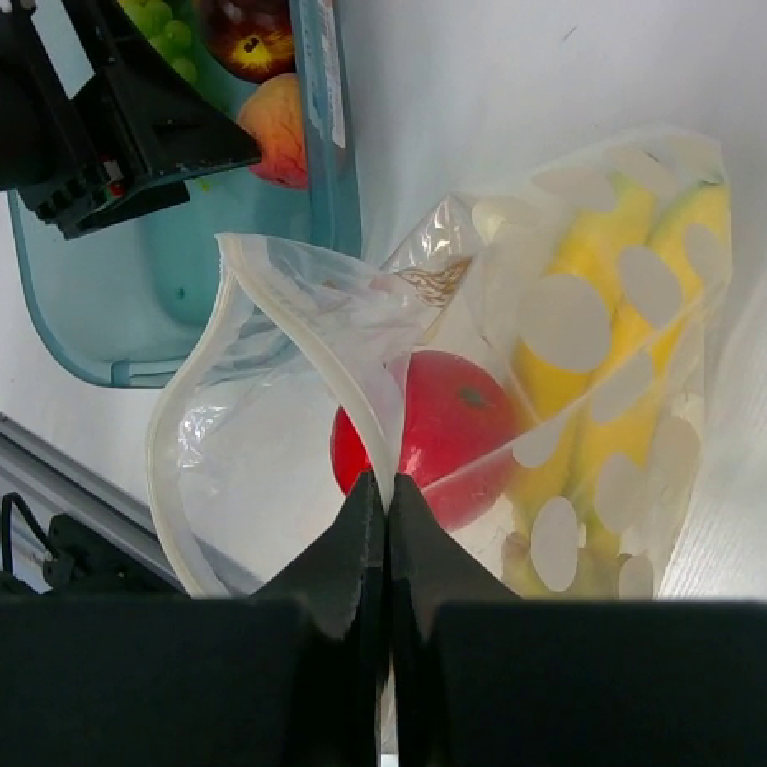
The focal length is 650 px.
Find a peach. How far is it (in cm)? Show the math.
Pixel: (272, 114)
Opposite edges: (267, 81), (276, 183)
Size in pixels = √((276 − 267)² + (183 − 81)²) = 102 px
True size ≈ 5.6 cm
Depth = focal length × true size / size in pixels = 650 × 5.6 / 102 = 35.7 cm
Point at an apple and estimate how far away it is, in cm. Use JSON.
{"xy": [246, 33], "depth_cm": 36.0}
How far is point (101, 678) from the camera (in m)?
0.031
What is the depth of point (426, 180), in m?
0.387
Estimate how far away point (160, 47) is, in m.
0.426
